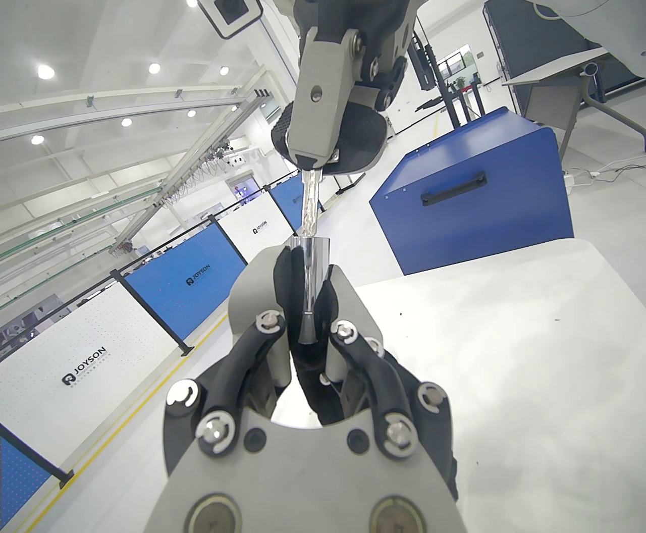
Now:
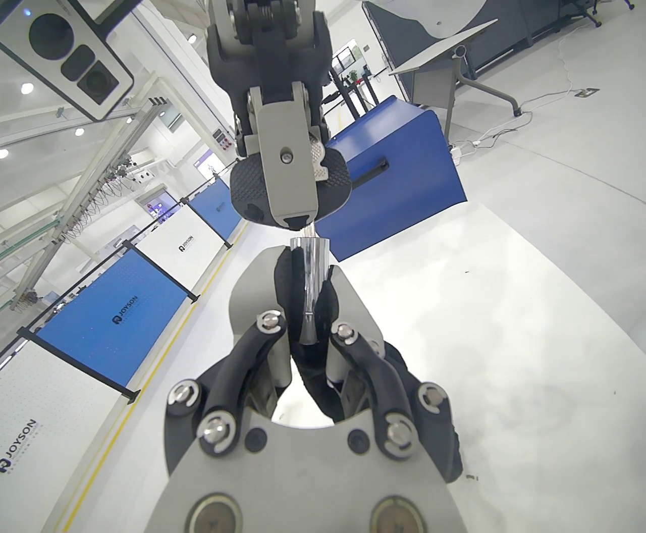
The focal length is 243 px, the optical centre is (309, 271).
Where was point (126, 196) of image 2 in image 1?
[219, 176]
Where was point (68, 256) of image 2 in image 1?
[163, 219]
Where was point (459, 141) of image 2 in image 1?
[573, 168]
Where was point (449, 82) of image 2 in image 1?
[573, 101]
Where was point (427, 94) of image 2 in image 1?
[544, 111]
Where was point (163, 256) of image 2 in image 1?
[238, 235]
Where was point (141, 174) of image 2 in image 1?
[235, 159]
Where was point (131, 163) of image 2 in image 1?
[228, 148]
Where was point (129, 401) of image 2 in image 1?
[183, 353]
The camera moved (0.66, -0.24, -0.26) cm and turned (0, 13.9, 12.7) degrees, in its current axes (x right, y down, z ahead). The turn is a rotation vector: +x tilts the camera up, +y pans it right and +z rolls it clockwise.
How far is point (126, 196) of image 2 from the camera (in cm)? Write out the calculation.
In image 1: (219, 176)
Lens distortion: too large to triangulate
Estimated depth ≈ 573.3 cm
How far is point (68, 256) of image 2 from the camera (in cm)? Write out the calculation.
In image 1: (163, 219)
Lens distortion: too large to triangulate
Estimated depth ≈ 468.4 cm
